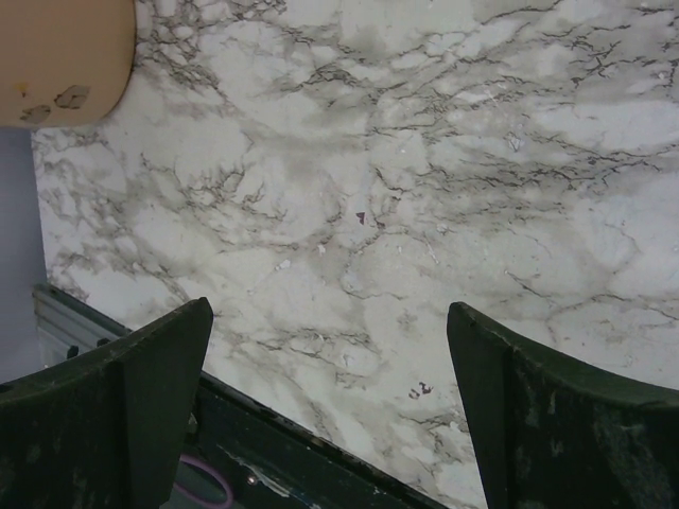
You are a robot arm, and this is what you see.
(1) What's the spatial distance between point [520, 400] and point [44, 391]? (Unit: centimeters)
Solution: 9.2
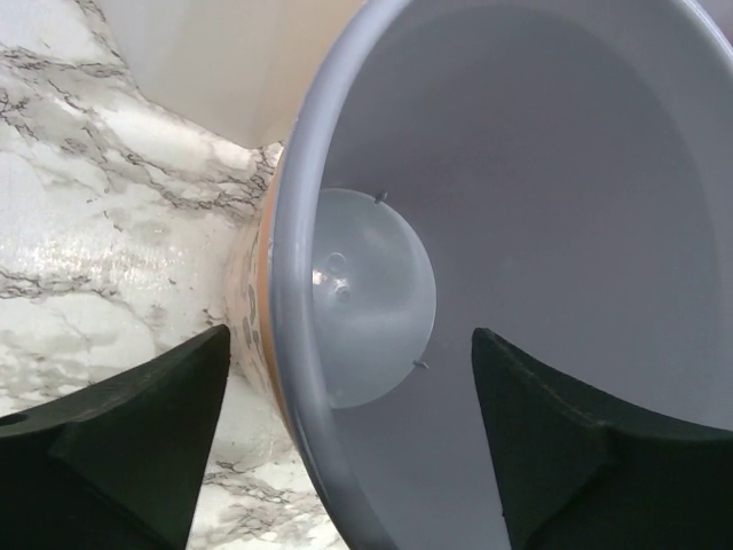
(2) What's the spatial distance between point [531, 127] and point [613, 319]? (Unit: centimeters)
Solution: 12.3
